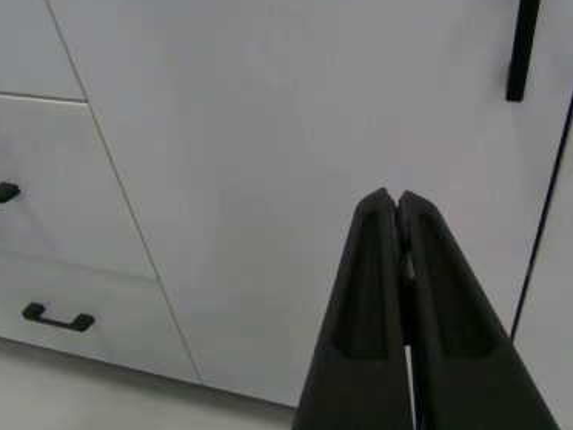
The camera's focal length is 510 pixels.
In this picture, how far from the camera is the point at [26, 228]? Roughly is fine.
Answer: 63 centimetres
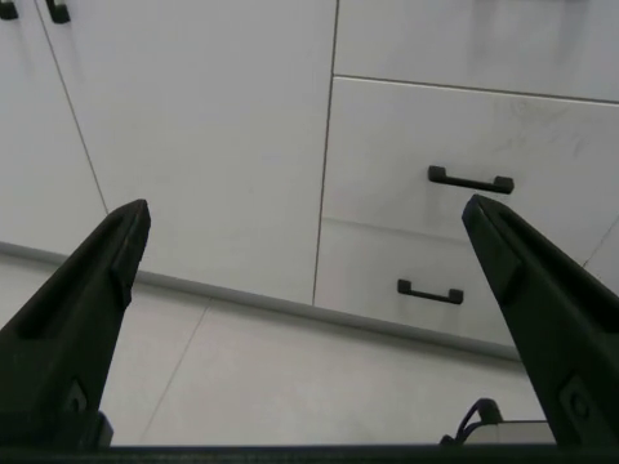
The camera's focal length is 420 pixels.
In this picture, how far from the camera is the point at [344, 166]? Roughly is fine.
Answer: 58 centimetres
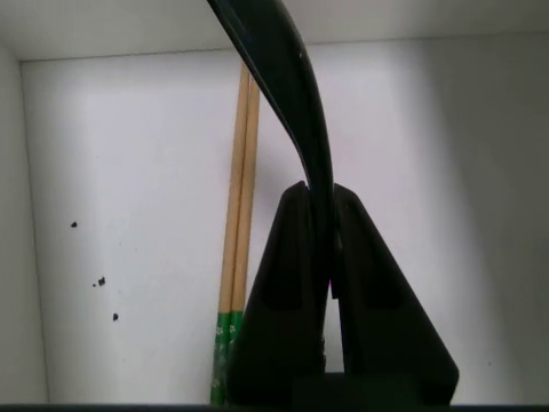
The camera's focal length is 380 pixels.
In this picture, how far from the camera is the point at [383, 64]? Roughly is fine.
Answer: 24 centimetres
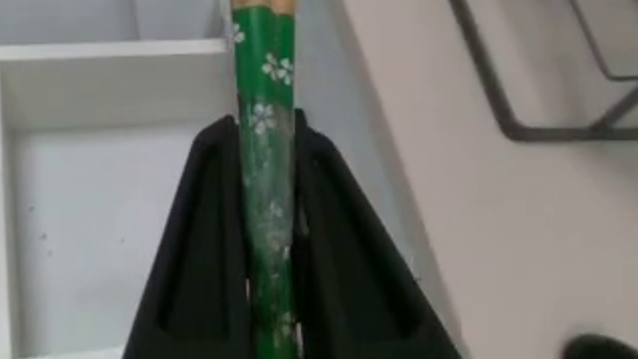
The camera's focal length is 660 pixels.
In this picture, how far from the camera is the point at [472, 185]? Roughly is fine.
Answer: 34 centimetres
